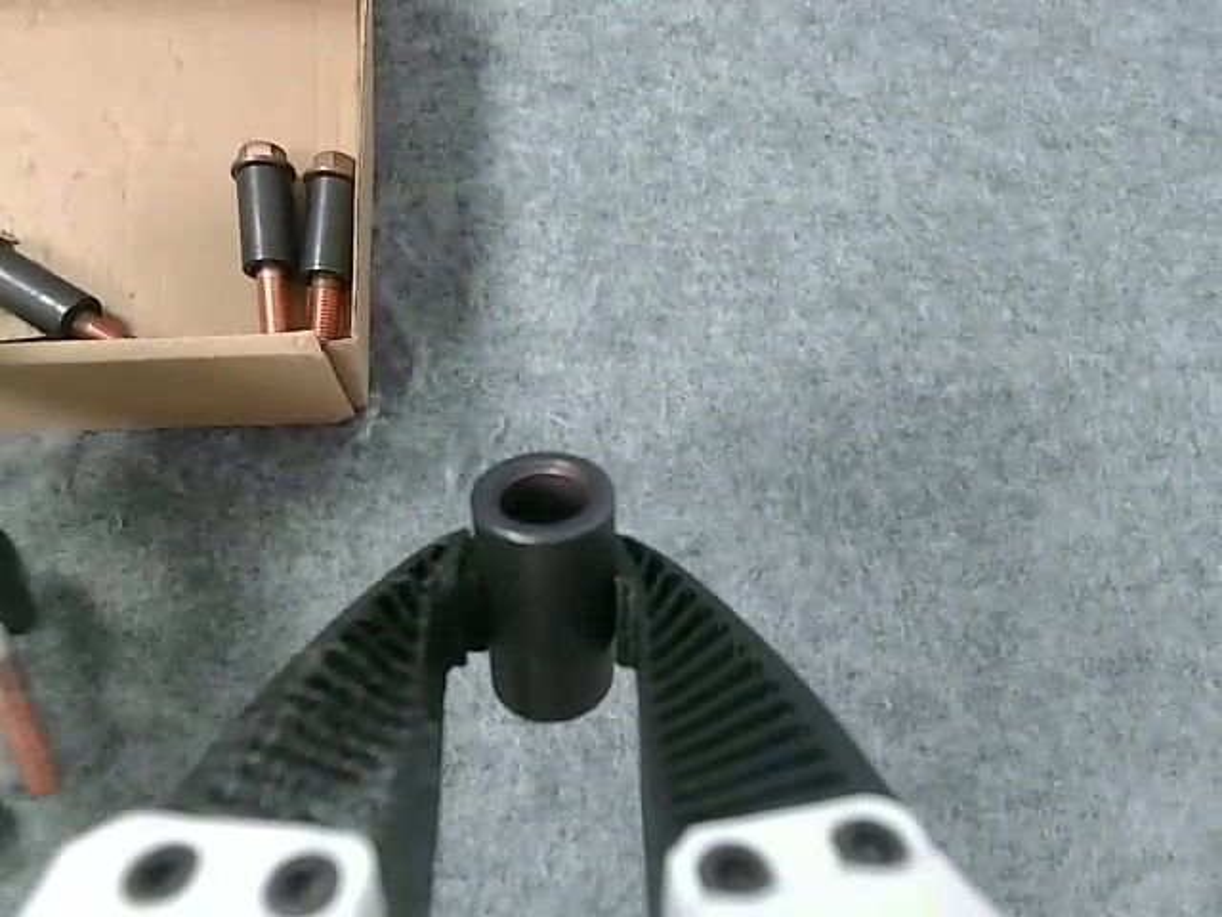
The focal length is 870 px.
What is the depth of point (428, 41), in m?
0.331
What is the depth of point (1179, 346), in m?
0.318
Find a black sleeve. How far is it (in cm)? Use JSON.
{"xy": [548, 640], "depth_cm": 12.3}
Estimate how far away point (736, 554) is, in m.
0.288
